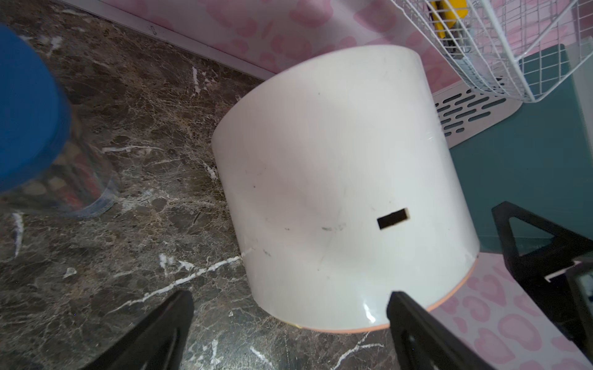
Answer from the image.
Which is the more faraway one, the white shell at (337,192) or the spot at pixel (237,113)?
That would be the spot at pixel (237,113).
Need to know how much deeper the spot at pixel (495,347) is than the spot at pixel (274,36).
Depth difference is 9in.
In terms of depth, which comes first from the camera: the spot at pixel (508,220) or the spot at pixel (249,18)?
The spot at pixel (508,220), it seems.
